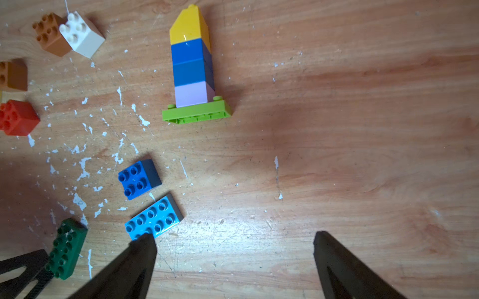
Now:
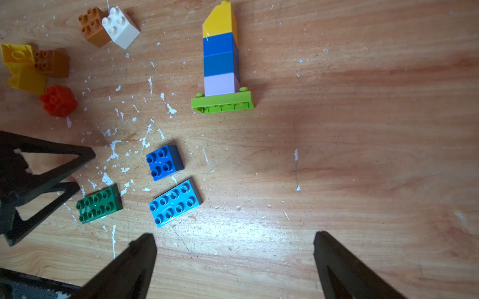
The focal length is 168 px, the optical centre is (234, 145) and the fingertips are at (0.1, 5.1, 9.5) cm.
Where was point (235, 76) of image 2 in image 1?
[208, 84]
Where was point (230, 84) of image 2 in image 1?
[202, 93]
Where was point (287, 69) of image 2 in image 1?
[262, 73]
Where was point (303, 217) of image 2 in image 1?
[287, 226]
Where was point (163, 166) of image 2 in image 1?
[137, 184]
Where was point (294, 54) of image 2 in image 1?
[268, 58]
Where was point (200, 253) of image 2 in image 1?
[183, 271]
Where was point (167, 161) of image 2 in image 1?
[141, 178]
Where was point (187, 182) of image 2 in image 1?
[165, 198]
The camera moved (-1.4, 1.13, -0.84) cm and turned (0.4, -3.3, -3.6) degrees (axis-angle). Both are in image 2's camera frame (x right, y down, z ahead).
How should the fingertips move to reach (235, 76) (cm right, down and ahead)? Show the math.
In image 1: (208, 84)
Lens distortion: small, but non-square pixels can throw off triangulation
Depth by eye ≈ 17.4 cm
Right of the camera ≈ 0.1 cm
Down from the camera ≈ -6.7 cm
Offset = (right, down, depth) − fingertips = (0.1, -6.7, 17.4) − (0.1, 5.1, 9.5) = (0.0, -11.8, 7.9) cm
Between the fingers? no
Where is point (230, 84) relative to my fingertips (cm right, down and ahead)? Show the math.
In image 1: (202, 93)
Lens distortion: small
Corrected for the turn = (202, 93) rotated by (-0.4, 3.3, 3.6) degrees = (215, 93)
Disparity in x = 215 − 230 = -15 px
Pixels from centre = 215 − 234 = -19 px
Depth = (focal length × move right − pixels from centre × move ahead) ÷ disparity = (168 × (-1.4) − (-19) × (-0.84)) ÷ (-15) = (-235.2 − 15.96) ÷ (-15) = -251.16 ÷ (-15) = 16.7 cm
Right of the camera ≈ -0.4 cm
Down from the camera ≈ -5.7 cm
Offset = (right, down, depth) − fingertips = (-0.4, -5.7, 16.7) − (0.1, 5.1, 9.5) = (-0.5, -10.8, 7.2) cm
Between the fingers? no
